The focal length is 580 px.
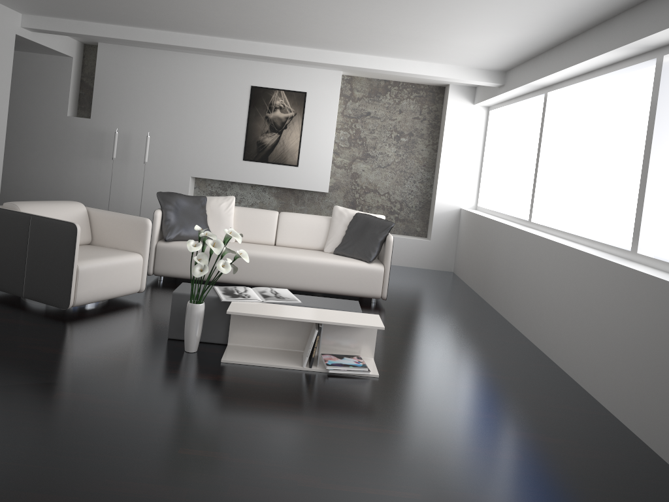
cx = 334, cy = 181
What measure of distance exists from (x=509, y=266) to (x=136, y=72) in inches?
209

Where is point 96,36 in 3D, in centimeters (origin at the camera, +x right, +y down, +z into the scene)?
(-264, -161, 638)

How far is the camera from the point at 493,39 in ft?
16.4

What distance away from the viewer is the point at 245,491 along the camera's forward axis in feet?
7.20

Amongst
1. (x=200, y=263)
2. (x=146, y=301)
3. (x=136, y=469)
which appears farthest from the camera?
(x=146, y=301)

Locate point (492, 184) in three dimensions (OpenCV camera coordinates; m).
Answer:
(2.12, 0.04, 7.74)

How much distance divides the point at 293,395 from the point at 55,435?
1183mm

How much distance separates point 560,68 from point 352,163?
365cm

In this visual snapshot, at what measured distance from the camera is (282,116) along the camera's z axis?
7681mm

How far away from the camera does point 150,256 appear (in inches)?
207

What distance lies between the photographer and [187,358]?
349 cm

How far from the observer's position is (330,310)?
3.79 meters

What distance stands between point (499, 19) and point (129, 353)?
3.48 meters

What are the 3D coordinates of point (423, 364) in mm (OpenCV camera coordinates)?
(602, 1232, 3886)

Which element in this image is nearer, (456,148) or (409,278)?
(409,278)

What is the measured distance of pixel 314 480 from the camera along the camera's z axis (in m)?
2.32

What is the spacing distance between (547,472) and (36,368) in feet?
8.60

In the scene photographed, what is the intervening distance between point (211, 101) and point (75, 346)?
4684mm

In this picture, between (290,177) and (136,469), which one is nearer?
(136,469)

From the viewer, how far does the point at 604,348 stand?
3.57 meters

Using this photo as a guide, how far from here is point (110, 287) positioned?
4.30 m

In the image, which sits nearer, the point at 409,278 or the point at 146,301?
the point at 146,301

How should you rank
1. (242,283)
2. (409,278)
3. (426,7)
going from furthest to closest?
(409,278) > (242,283) > (426,7)
